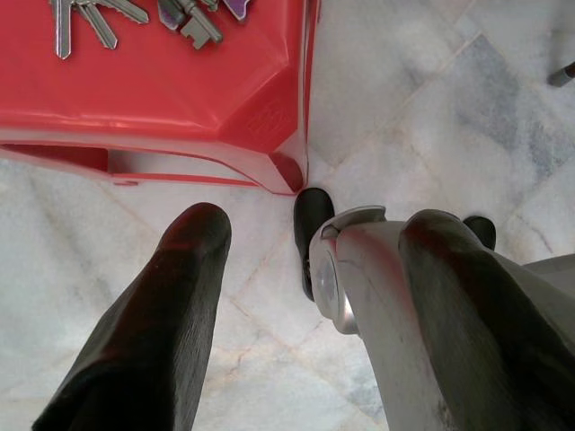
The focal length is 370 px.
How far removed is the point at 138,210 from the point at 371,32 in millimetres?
488

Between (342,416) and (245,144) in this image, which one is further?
(342,416)

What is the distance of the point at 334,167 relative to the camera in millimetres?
622

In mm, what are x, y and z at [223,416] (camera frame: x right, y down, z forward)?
(-123, 361, 661)

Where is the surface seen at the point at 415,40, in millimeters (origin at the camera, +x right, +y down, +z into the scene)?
(206, -292, 603)

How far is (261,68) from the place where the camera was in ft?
0.585

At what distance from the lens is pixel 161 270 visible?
0.068m

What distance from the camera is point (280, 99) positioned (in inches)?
7.32

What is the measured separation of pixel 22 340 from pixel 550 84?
1.016 meters

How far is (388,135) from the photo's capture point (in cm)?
61.8

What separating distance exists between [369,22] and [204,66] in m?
0.519

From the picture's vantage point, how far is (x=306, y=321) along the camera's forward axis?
64.4cm

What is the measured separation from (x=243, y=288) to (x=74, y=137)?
0.481 metres

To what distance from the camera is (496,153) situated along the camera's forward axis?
24.64 inches

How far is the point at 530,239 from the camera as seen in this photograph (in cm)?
64.3

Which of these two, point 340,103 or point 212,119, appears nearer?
point 212,119

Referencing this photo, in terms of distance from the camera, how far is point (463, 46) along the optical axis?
0.606 m

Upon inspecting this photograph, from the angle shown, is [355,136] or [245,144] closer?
[245,144]

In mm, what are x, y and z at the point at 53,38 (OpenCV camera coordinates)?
(-113, -85, 172)

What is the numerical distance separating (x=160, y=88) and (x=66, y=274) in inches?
22.79

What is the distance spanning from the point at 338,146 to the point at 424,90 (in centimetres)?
17.3
